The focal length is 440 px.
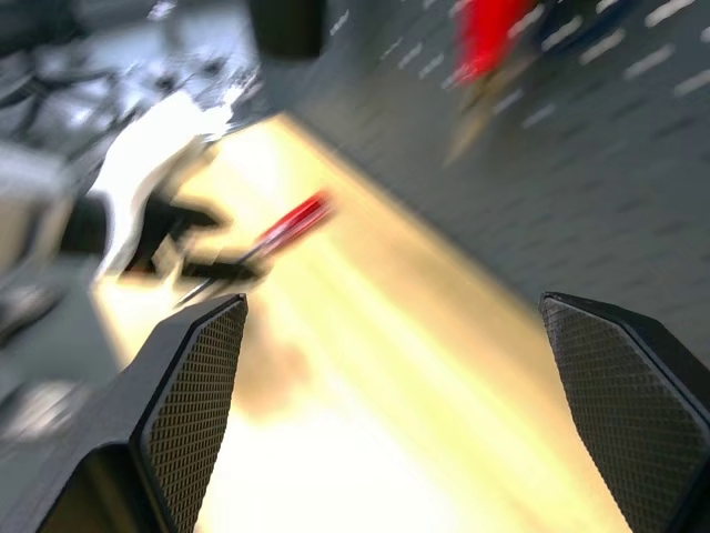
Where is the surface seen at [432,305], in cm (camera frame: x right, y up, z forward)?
(7.0, -3.4, 37.2)

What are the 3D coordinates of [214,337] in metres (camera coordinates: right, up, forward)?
(-0.025, -0.013, 0.083)

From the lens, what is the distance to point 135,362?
0.070m

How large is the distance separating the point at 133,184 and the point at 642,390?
0.839 feet

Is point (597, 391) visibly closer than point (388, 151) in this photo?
Yes

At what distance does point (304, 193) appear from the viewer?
1.586ft

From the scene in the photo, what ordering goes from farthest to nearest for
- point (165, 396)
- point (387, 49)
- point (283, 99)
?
point (283, 99) → point (387, 49) → point (165, 396)

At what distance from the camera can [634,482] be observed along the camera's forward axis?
0.071m

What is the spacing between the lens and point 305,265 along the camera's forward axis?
41.5 cm

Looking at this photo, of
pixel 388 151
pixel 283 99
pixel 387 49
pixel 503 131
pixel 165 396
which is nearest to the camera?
pixel 165 396

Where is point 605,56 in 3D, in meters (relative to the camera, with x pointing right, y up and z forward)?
(0.127, 0.105, 0.215)

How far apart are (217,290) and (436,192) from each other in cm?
21.3

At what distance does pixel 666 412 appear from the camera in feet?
0.208

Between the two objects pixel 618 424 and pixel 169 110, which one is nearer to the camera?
pixel 618 424

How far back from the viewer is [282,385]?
0.337 m

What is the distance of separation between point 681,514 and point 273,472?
27.5cm

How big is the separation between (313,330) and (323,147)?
26.5 centimetres

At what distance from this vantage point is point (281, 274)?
1.345 ft

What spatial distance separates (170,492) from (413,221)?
1.303ft

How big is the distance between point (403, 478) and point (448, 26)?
30.0 centimetres

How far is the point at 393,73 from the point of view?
0.366 metres

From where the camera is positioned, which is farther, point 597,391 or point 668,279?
point 668,279

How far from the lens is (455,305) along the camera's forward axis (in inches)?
14.52
